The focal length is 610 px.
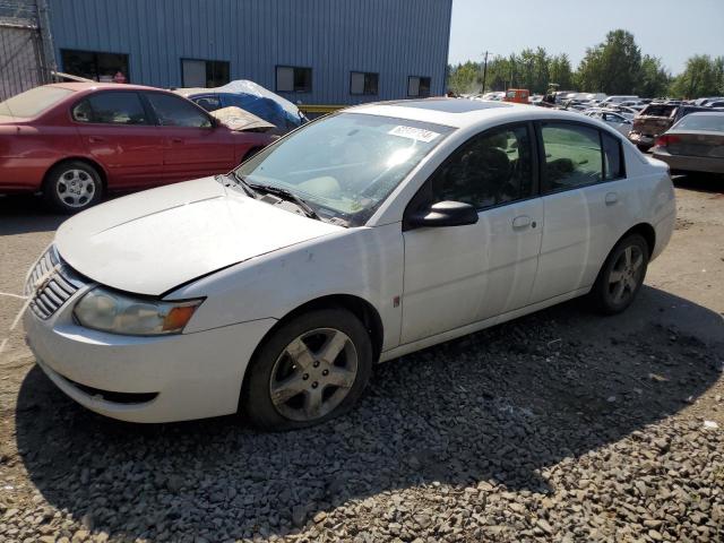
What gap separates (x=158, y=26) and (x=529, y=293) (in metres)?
17.1

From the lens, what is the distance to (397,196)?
321cm

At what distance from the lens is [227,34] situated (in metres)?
19.2

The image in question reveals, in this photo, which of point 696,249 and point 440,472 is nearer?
point 440,472

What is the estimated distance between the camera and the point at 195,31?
1848 cm

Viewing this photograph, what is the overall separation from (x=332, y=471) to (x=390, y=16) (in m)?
23.0

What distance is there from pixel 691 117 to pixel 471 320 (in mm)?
11018

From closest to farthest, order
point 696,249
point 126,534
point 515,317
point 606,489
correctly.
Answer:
point 126,534, point 606,489, point 515,317, point 696,249

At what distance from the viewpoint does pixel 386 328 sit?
325 cm

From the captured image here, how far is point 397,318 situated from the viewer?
10.7ft

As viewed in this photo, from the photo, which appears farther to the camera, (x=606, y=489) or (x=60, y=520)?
(x=606, y=489)

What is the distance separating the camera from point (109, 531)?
92.8 inches

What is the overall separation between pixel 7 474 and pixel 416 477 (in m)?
1.80

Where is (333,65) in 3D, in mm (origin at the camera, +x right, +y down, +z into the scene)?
(-1049, -7505, 22062)

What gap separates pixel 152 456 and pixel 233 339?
2.25 ft

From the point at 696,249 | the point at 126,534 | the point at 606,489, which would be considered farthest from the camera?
the point at 696,249

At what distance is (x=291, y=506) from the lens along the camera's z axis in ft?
8.39

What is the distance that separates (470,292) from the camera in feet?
11.8

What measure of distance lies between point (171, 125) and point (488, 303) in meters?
5.65

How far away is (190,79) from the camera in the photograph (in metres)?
18.8

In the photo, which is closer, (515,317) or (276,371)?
(276,371)

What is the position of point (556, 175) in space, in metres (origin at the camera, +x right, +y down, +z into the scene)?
(1.30, -0.64, 4.05)

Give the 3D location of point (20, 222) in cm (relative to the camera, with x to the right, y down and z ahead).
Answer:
(-380, -55, 677)
